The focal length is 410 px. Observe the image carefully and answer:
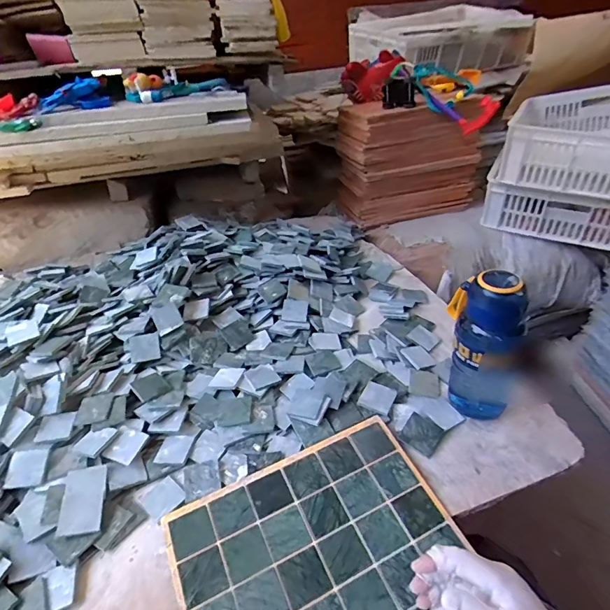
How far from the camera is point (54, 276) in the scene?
94.8 cm

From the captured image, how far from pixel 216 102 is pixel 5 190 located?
58.6cm

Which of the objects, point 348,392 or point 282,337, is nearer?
point 348,392

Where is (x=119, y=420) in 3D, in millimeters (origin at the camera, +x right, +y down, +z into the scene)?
(-284, 177, 625)

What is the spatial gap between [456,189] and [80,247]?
1174 millimetres

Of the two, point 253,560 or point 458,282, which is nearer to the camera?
point 253,560

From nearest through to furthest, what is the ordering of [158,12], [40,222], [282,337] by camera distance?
[282,337], [158,12], [40,222]

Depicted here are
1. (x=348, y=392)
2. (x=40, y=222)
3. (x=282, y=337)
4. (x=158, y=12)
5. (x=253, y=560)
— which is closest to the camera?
(x=253, y=560)

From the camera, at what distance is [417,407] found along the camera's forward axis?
2.045 ft

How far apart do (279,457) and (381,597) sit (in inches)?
8.08

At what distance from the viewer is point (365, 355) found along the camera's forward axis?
730 mm

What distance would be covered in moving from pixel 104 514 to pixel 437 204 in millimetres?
1213

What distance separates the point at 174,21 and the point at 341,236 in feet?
2.01

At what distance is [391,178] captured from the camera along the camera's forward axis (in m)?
1.24

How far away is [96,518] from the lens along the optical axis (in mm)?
526

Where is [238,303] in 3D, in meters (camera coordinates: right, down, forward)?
(-0.136, -0.002, 0.839)

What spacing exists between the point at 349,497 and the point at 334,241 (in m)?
0.66

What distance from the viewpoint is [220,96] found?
0.91 meters

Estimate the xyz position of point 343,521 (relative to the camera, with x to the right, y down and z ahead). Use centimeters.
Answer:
(4.7, 26.6, 50.3)

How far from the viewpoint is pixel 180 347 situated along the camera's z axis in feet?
2.44

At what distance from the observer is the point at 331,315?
815 mm

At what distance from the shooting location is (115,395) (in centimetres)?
65.4
